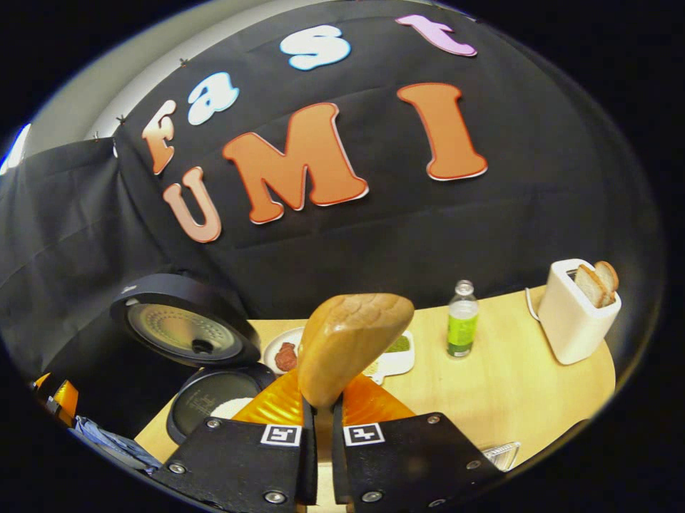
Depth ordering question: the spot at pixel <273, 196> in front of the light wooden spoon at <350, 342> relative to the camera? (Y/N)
N.
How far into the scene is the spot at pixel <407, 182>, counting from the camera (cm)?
50.5 cm.
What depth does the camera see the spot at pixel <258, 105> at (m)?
0.462 m.
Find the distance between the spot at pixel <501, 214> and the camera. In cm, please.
47.5 cm.
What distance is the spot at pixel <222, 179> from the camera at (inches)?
23.2 in.
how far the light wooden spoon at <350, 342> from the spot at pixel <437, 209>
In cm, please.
52.7 cm.
